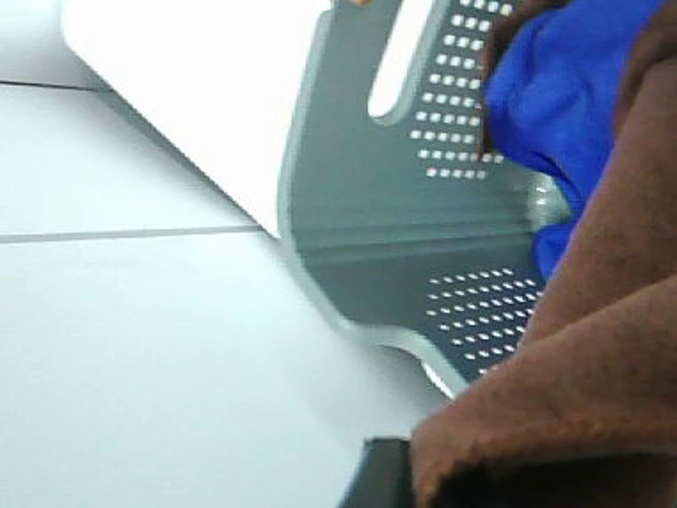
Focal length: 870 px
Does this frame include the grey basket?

yep

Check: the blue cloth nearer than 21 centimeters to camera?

nope

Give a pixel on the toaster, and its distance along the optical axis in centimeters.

not found

